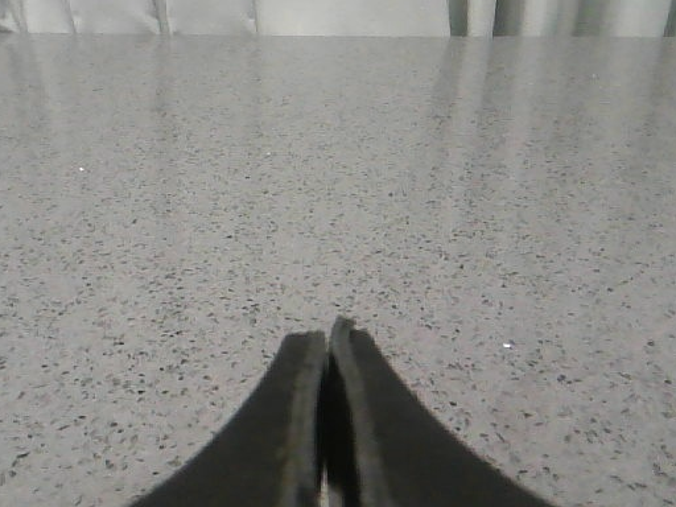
camera to the point at (27, 481) distance pls
Tell me briefly.
Answer:
Roughly 17.7 cm.
What's the straight distance from the point at (211, 409) over to the point at (365, 275)? Tell me briefly.
Answer:
~9.1 cm
does the point at (211, 409) exceed 25 cm in distance from the camera
True or false?
Answer:
false
Depth reading at the point at (543, 365)? Tell me briefly.
Answer:
Looks like 22.1 cm.
Which is nearest the camera out of the point at (210, 147) and the point at (416, 242)? Tell me briefly.
Answer:
the point at (416, 242)
